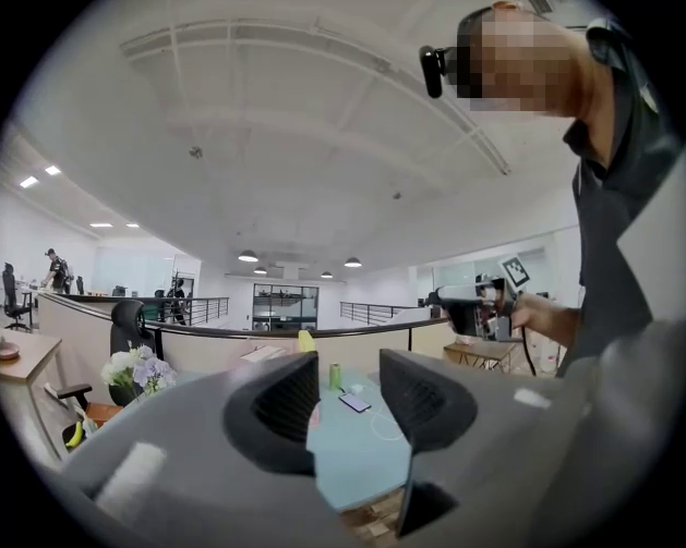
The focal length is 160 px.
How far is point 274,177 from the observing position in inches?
115.13

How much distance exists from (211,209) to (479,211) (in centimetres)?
649.1

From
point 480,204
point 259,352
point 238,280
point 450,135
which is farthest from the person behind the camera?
point 238,280

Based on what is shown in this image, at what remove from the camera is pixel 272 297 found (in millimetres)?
7225

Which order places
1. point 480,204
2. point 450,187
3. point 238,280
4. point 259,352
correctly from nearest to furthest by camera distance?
1. point 259,352
2. point 480,204
3. point 450,187
4. point 238,280

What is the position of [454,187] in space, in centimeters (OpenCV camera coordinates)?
(249.9, -193.5, 300.4)

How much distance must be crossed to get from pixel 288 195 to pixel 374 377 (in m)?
3.901

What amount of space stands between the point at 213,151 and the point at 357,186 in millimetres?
2897

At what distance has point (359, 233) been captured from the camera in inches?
217.14

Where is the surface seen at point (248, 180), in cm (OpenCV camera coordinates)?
(-200.9, -197.7, 290.0)

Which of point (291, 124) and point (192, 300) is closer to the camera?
point (291, 124)

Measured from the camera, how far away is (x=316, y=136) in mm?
2080

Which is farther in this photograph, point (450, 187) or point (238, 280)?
point (238, 280)

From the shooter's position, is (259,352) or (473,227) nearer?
(259,352)

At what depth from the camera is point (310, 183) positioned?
3.190 metres

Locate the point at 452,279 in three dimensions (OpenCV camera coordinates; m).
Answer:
(3.765, 0.200, 5.052)

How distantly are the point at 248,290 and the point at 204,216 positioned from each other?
420.2 cm

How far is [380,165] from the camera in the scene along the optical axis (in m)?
2.654

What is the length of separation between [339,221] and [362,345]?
165.08 inches

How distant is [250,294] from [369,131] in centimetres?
741.2

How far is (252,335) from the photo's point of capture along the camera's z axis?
2.934ft

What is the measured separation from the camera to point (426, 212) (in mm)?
3847

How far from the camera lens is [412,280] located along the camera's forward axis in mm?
4997
